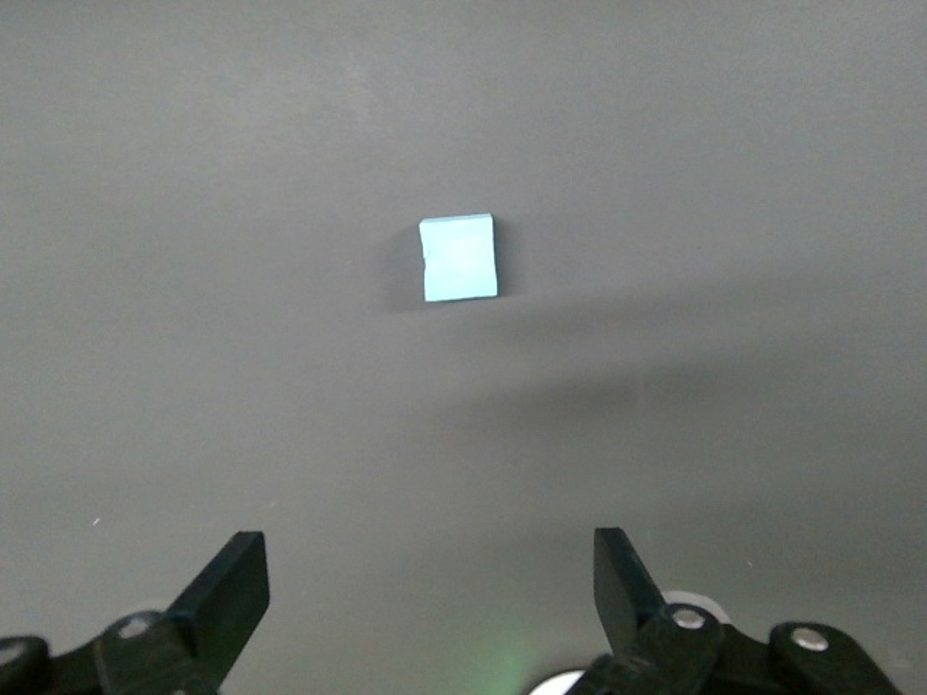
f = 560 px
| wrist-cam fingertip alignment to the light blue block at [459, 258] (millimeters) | 3 right, then 113 up |
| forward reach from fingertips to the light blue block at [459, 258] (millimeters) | 301 |
